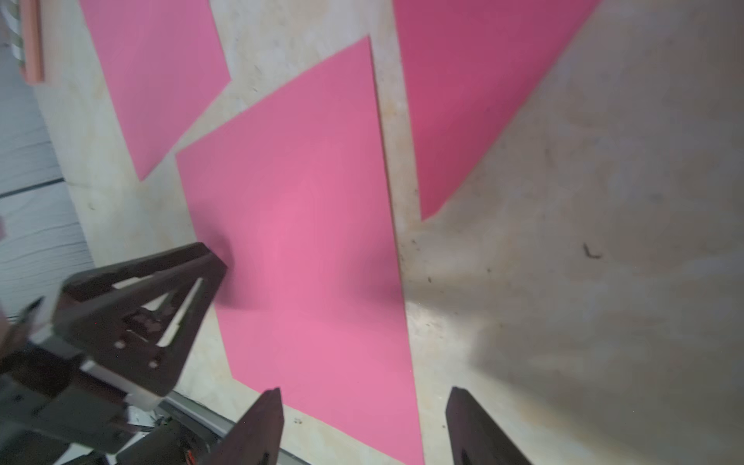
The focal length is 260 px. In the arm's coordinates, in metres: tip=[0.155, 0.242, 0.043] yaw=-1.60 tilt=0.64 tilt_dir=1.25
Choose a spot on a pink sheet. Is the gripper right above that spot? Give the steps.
Pink sheet: at (479, 49)
Where the gripper would land: (409, 346)
Error right in the image ≈ 0.017 m
Error up in the image ≈ 0.108 m
Image right, in the arm's axes = (cos(yaw), sin(yaw)) = (cos(-1.60), sin(-1.60)) = (-0.029, -1.000)
Image up, in the arm's axes = (-sin(yaw), cos(yaw)) = (1.000, -0.029)
Move = error right * image right + error up * image up = 0.017 * (-0.029, -1.000) + 0.108 * (1.000, -0.029) = (0.108, -0.020) m
Target = tip + move = (0.155, 0.242) + (0.108, -0.020) = (0.263, 0.222) m
Length of the move = sqrt(0.108^2 + (-0.020)^2) = 0.110 m
Lined up (within 0.02 m)? 0.110 >= 0.02, so no
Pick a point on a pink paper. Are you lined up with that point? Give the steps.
Pink paper: at (283, 178)
Where the gripper would land: (409, 346)
Error right in the image ≈ -0.078 m
Error up in the image ≈ 0.068 m
Image right, in the arm's axes = (cos(yaw), sin(yaw)) = (cos(-1.60), sin(-1.60)) = (-0.029, -1.000)
Image up, in the arm's axes = (-sin(yaw), cos(yaw)) = (1.000, -0.029)
Move = error right * image right + error up * image up = -0.078 * (-0.029, -1.000) + 0.068 * (1.000, -0.029) = (0.070, 0.076) m
Target = tip + move = (0.155, 0.242) + (0.070, 0.076) = (0.225, 0.318) m
Length of the move = sqrt(0.070^2 + 0.076^2) = 0.103 m
Lined up (within 0.02 m)? 0.103 >= 0.02, so no
